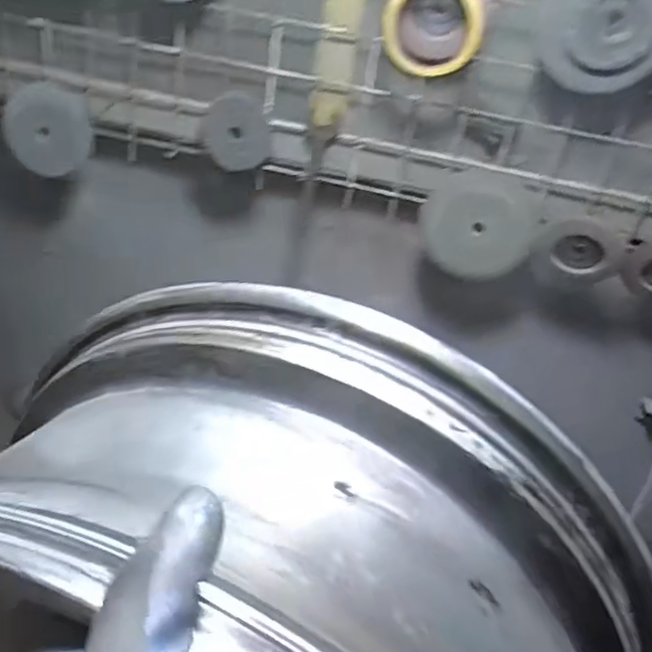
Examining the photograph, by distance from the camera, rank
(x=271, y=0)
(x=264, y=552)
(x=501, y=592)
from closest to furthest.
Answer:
1. (x=264, y=552)
2. (x=501, y=592)
3. (x=271, y=0)

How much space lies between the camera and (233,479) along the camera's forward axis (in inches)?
12.22

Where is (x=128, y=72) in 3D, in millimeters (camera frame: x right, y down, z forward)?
(-218, -281, 733)

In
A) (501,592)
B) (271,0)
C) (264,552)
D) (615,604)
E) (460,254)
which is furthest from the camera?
(460,254)

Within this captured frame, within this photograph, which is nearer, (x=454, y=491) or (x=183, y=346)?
(x=454, y=491)

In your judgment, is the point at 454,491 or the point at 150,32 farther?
the point at 150,32

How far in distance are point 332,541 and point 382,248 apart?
54.0 centimetres

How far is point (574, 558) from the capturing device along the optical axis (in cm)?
35.8

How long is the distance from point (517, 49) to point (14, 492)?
606mm

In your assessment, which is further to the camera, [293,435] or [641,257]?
[641,257]

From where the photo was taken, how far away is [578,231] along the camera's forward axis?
2.324 ft

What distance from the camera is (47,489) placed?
0.979 feet

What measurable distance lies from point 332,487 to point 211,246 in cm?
56.9

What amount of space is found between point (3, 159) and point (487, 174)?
1.889ft

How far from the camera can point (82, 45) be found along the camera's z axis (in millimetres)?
726

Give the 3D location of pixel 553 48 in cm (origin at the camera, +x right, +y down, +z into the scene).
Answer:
(21.3, -26.1, 62.9)

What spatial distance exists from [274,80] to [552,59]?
0.279 m

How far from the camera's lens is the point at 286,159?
74.3 cm

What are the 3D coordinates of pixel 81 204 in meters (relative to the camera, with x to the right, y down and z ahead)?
(-0.299, -0.148, 0.805)

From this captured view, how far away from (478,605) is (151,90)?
2.094ft

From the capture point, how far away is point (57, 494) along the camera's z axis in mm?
294

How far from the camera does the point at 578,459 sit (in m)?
0.379

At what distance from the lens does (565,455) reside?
0.377 m
